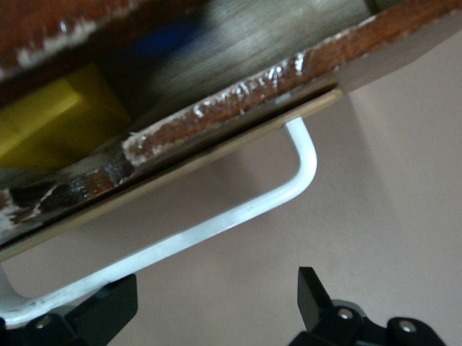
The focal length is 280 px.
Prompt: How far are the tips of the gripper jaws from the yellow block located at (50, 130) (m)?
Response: 0.115 metres

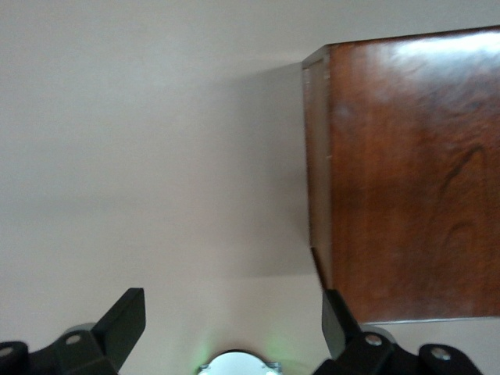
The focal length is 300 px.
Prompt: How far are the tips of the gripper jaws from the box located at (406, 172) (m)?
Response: 0.259 metres

